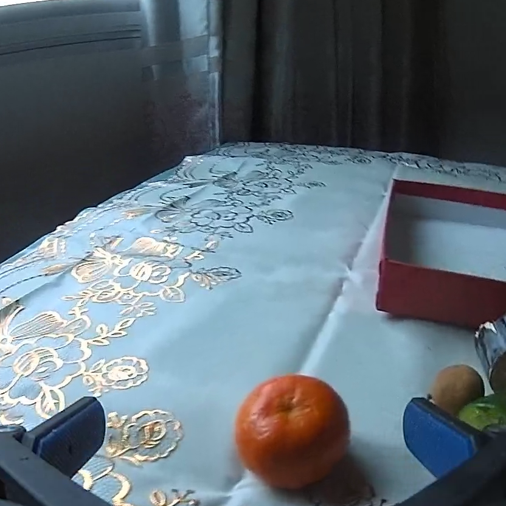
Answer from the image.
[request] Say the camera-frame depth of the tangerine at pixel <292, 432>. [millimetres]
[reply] Around 155 mm.
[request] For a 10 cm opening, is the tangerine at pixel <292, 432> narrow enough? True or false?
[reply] True.
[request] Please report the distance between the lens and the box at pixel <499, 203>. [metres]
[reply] Around 0.377 m.
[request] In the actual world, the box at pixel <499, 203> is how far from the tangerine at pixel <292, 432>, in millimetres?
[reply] Around 336 mm.
